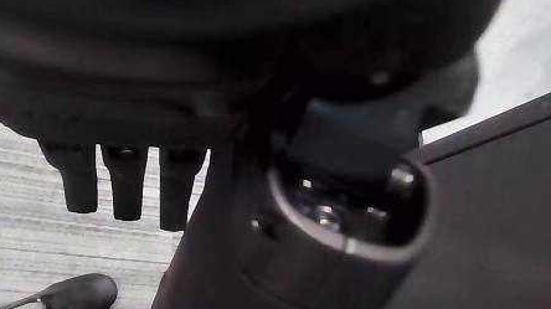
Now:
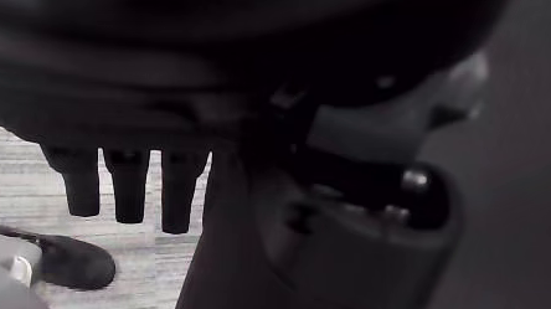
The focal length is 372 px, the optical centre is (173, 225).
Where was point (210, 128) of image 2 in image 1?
on the gripper
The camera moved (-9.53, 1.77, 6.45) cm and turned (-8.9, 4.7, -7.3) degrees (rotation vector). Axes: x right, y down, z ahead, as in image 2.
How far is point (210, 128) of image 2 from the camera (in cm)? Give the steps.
Match in image 1: it moves with the camera, so can't triangulate
Depth by eye ~ 7.0 cm
